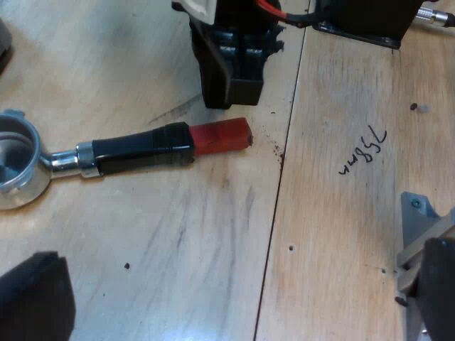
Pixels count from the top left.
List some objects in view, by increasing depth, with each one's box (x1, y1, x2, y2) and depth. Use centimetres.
black plastic part: [190, 0, 284, 109]; 24.9 cm
portafilter with black handle: [0, 109, 252, 210]; 27.8 cm
black plastic part: [92, 122, 194, 175]; 31.8 cm
grey metal bracket: [397, 193, 455, 341]; 34.0 cm
black plastic part: [314, 0, 424, 49]; 43.4 cm

